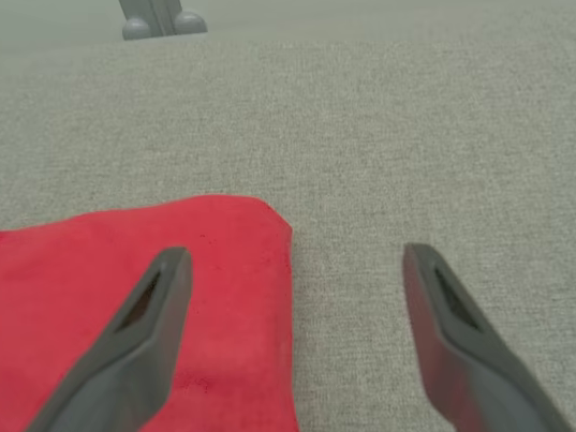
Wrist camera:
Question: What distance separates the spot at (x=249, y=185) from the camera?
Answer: 265 mm

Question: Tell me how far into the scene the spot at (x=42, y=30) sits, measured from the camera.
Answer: 693 mm

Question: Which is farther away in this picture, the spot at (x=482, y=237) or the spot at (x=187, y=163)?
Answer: the spot at (x=187, y=163)

